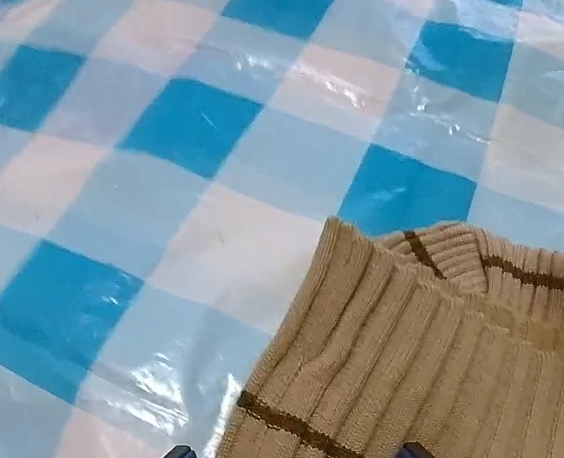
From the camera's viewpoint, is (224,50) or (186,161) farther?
(224,50)

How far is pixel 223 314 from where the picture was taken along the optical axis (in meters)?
0.192

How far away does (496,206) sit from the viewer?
223mm

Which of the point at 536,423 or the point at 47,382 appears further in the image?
the point at 47,382

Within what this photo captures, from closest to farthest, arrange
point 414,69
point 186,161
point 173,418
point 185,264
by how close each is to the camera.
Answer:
point 173,418 → point 185,264 → point 186,161 → point 414,69

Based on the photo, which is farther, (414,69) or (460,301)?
(414,69)

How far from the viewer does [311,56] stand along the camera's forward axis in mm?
276

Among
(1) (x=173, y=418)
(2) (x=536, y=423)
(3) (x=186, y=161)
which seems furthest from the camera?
(3) (x=186, y=161)

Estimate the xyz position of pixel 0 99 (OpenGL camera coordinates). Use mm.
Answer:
(-162, 82, -269)

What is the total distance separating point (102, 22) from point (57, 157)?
0.339 feet

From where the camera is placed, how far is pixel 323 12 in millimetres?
295

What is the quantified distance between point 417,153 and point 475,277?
0.073 m

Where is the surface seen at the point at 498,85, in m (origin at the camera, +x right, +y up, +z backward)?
(0.116, 0.083, -0.264)

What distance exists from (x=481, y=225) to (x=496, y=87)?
0.094 m

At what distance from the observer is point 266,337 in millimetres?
187

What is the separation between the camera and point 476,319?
0.168 m

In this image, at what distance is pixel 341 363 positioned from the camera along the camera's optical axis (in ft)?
0.503

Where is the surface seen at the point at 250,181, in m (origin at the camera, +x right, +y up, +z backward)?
(-0.014, 0.021, -0.230)

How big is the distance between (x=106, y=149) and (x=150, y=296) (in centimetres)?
8.7

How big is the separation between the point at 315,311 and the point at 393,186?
92mm

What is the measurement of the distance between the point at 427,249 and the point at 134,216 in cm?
12.1

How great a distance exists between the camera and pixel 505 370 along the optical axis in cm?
15.8

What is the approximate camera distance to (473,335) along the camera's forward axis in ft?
0.536
